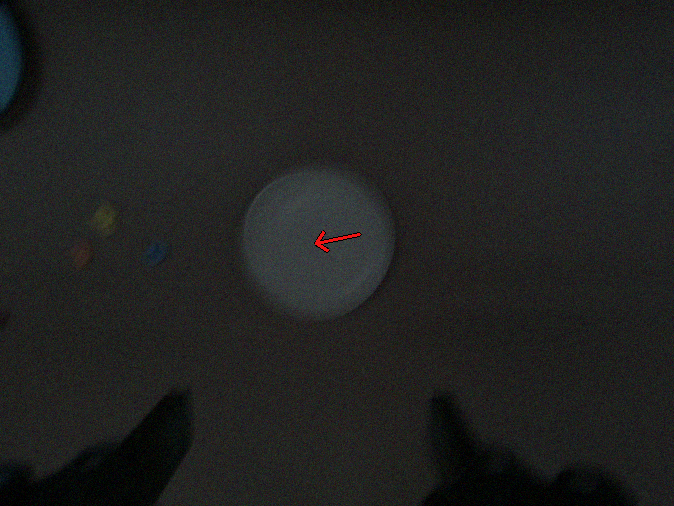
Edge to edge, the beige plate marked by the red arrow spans 200 mm.
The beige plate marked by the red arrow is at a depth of 555 mm.
